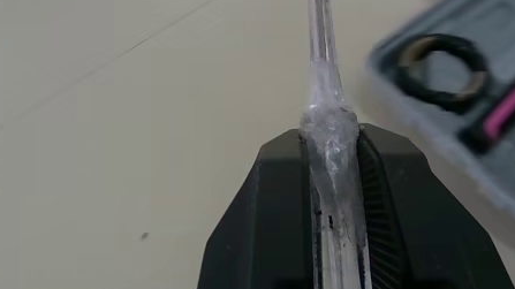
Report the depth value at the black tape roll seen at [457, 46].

0.220 m

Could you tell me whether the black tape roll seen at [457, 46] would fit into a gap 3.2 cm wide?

No

